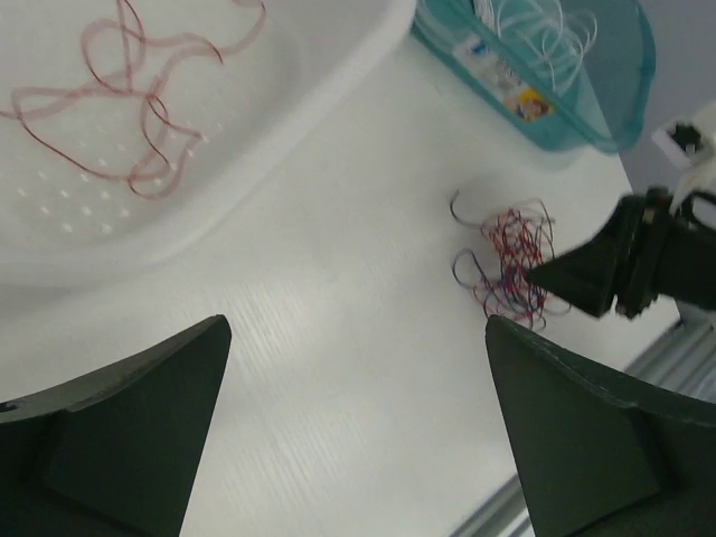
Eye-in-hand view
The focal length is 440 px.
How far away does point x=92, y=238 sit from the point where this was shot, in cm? About 30.9 cm from the camera.
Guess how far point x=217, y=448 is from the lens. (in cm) Looks like 33.0 cm.
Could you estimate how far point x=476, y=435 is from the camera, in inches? It's 17.5 in away.
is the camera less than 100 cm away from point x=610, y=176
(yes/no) Yes
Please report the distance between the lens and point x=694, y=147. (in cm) 30.0 cm, roughly.
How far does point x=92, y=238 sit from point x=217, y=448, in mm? My estimate is 178 mm.
